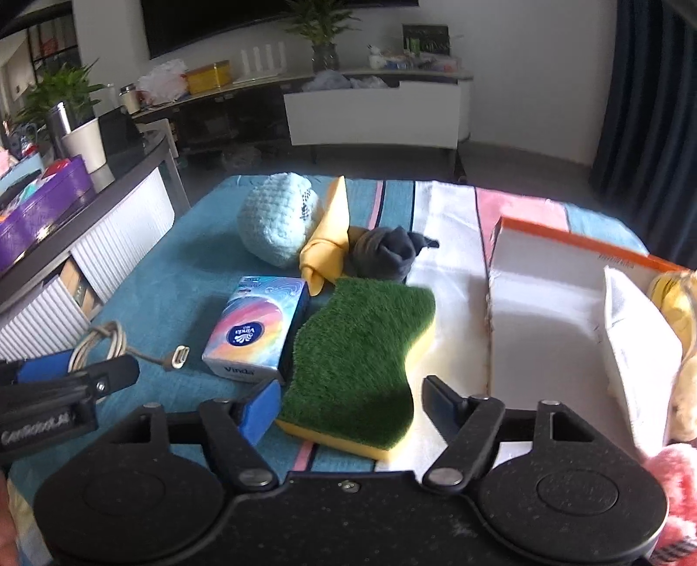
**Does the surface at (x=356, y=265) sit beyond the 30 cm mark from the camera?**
no

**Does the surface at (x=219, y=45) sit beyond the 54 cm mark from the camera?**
yes

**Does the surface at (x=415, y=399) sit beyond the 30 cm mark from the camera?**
no

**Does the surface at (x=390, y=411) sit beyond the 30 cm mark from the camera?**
no

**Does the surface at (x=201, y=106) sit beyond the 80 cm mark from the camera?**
yes

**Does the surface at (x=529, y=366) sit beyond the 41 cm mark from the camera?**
no

